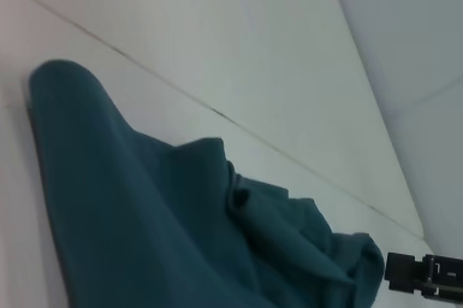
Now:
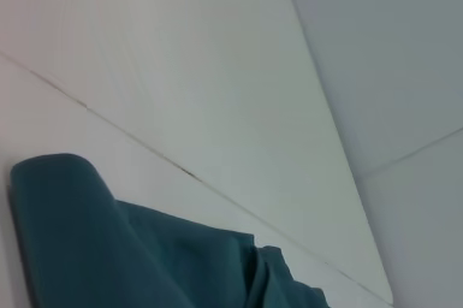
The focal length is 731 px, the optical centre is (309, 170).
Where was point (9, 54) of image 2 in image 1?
[47, 7]
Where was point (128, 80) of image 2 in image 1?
[158, 27]
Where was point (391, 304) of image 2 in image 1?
[421, 237]
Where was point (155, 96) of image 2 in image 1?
[185, 43]
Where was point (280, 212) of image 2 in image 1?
[310, 151]
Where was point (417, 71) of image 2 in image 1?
[443, 7]
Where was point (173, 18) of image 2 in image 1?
out of view
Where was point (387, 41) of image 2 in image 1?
out of view
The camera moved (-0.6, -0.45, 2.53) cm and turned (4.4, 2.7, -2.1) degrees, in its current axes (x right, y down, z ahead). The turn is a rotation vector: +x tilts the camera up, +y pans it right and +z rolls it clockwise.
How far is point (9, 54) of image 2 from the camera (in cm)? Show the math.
Same point in image 1: (47, 7)
Lens distortion: small
With the camera's turn undone = (47, 7) rotated by (-4.4, -2.7, 2.1) degrees = (17, 53)
Parallax in x = 17 - 9 = 8 px, too small to triangulate
Estimated depth ≈ 39.8 cm
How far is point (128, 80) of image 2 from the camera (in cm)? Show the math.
Same point in image 1: (158, 27)
Lens distortion: small
With the camera's turn undone = (158, 27) rotated by (-4.4, -2.7, 2.1) degrees = (128, 77)
Parallax in y = 77 - 80 = -3 px, too small to triangulate
Estimated depth ≈ 51.4 cm
